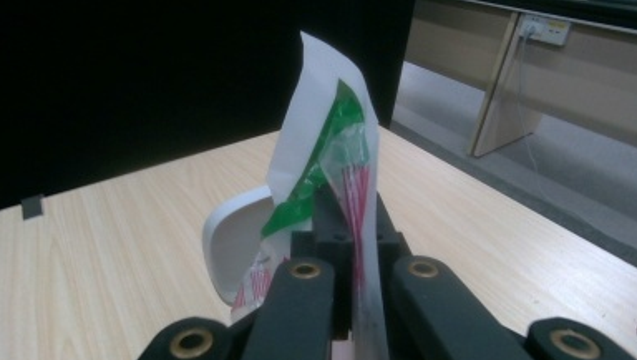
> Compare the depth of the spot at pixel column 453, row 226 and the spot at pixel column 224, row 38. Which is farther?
the spot at pixel column 224, row 38
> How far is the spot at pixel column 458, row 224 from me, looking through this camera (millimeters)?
460 millimetres
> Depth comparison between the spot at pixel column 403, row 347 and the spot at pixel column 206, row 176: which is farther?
the spot at pixel column 206, row 176
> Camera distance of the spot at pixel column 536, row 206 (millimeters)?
1565 millimetres
